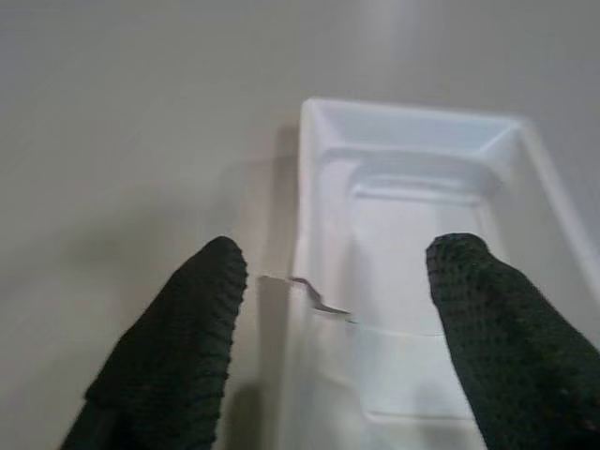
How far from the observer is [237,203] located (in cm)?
18.3

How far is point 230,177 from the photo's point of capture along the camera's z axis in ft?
0.63

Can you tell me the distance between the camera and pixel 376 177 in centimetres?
19.0

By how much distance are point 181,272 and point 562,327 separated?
0.236ft

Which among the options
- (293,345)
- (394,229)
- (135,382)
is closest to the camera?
(135,382)

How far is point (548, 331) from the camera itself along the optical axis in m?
0.06

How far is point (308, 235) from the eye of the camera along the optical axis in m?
0.15

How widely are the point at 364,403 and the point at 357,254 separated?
0.06m

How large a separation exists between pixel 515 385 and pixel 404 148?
0.497ft

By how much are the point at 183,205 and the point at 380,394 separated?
0.389 ft

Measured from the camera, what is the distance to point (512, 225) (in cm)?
18.4

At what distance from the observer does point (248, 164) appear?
19.7 cm

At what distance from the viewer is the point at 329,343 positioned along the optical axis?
141 millimetres

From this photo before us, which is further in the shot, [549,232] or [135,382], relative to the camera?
[549,232]

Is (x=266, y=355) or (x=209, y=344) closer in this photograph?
(x=209, y=344)

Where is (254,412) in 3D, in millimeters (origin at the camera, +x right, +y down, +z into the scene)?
(-16, 65, 132)

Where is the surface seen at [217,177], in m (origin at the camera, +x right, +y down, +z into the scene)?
(-0.043, -0.024, 0.192)
